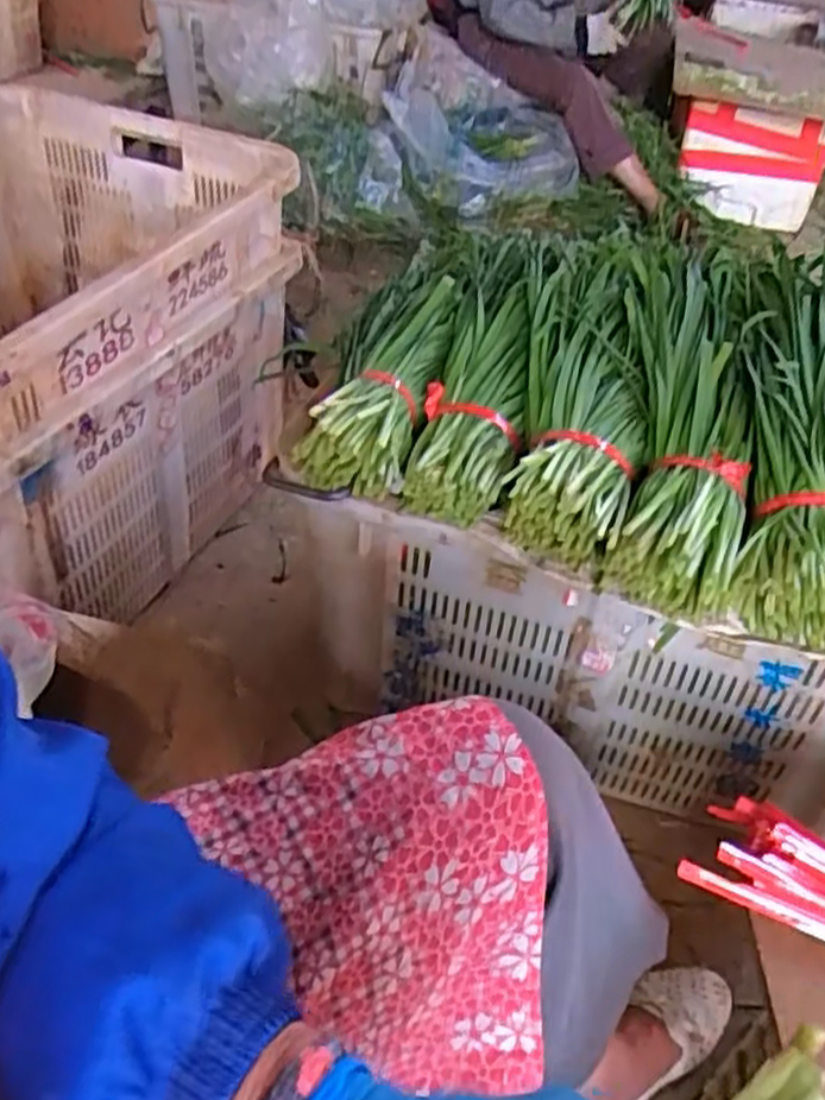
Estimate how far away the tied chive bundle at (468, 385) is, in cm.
83.8
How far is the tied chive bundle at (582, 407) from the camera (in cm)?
79.8
